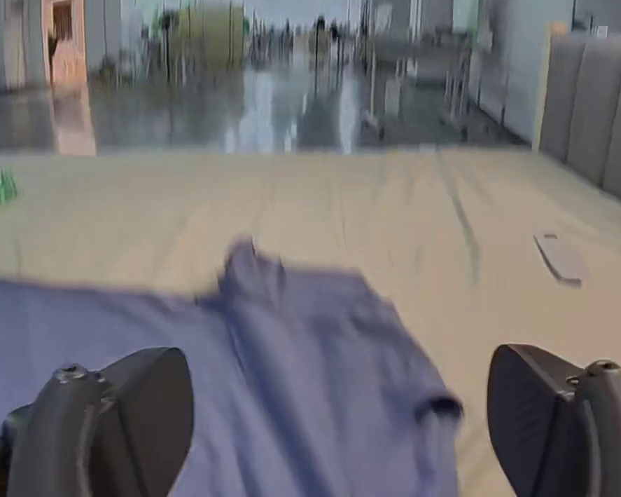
1. Report the point-to-point distance between the surface at (584,228) and the surface at (298,151). No need to be exact. Reply in plain English.
Estimated: 699mm.
2. In this photo, does the surface at (458,397) lie less than 150mm from the point the shot was taken from? Return a boolean.
False
3. So how far away from us is the surface at (365,362) in this picture? No need to be exact. Reply in plain English.
I'd estimate 400mm.
4. camera to the surface at (384,177) distance pls
No need to be exact. Reply in plain English.
Close to 842mm.
5. What's the camera depth reading for the surface at (264,354)? No need to be exact. Reply in plain English.
Roughly 397mm from the viewpoint.
6. Is the surface at (298,151) or is the surface at (584,228) the farther one from the camera? Reply in plain English.
The surface at (298,151), it's more distant.
7. Work out how far the surface at (319,446) is from the camera's viewpoint. No need to be exact. Reply in plain English.
Around 313mm.
